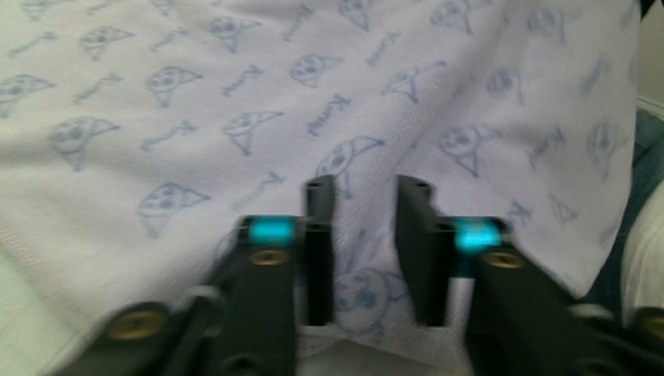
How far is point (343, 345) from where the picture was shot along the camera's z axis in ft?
0.322

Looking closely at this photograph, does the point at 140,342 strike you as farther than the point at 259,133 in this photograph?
No

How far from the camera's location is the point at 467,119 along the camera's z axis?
174 millimetres

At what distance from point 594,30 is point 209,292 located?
0.843ft

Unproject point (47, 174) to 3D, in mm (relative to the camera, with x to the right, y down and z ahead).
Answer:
(-127, -6, 150)

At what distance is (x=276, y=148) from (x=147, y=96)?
0.081 metres

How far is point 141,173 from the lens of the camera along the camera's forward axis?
0.150 m

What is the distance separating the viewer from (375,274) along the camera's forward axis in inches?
4.59

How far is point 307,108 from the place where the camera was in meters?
0.176

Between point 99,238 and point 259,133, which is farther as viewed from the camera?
point 259,133

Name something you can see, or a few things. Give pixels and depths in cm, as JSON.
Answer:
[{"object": "cloth", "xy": [235, 94], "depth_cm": 18.2}]

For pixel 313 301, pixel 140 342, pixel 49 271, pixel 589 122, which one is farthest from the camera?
pixel 589 122

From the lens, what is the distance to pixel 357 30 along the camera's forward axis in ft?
0.682

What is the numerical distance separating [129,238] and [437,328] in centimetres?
11.1

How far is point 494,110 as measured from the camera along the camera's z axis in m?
0.176

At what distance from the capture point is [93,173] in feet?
0.485

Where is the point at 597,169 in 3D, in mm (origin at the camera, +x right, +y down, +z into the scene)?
(130, -9, 165)

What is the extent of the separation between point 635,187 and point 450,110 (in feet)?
0.630
